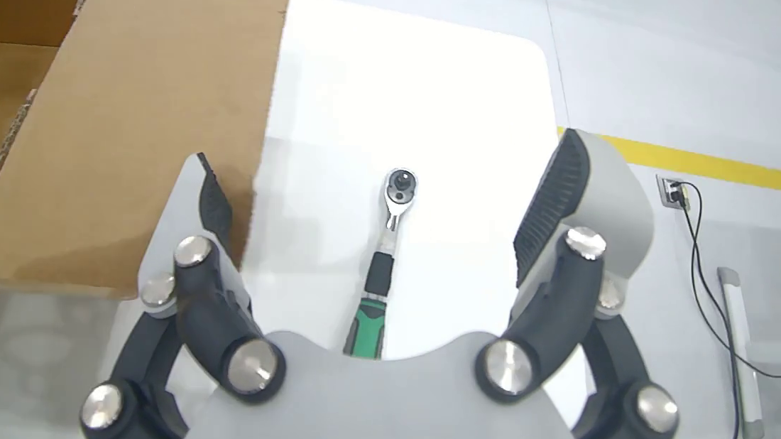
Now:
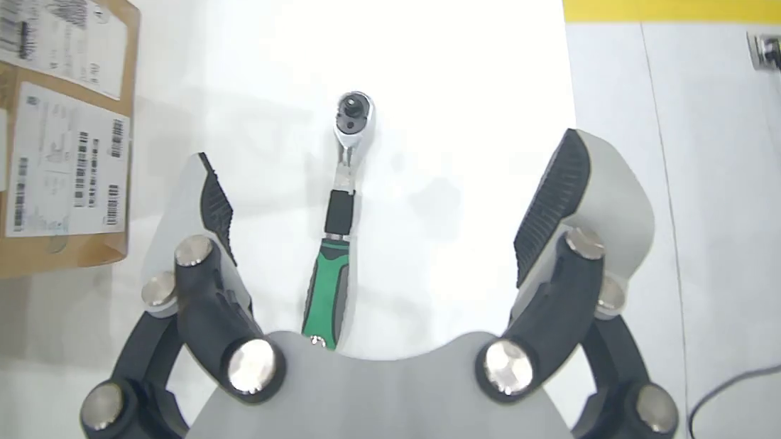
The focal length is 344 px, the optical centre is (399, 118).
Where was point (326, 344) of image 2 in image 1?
hidden
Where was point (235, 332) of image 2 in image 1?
on the gripper
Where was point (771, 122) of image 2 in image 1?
[678, 254]
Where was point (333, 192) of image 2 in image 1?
[376, 254]
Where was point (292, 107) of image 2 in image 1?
[341, 172]
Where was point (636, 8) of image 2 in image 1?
hidden
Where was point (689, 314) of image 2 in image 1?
hidden
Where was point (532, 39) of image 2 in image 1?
[536, 150]
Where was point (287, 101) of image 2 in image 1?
[337, 166]
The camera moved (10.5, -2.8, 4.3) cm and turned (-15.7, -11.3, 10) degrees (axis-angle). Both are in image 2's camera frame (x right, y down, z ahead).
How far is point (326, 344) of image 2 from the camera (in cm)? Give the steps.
Match in image 1: hidden, so can't triangulate
Estimated depth ≈ 23.2 cm
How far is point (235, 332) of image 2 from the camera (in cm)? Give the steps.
Match in image 1: it moves with the camera, so can't triangulate
Estimated depth ≈ 6.6 cm
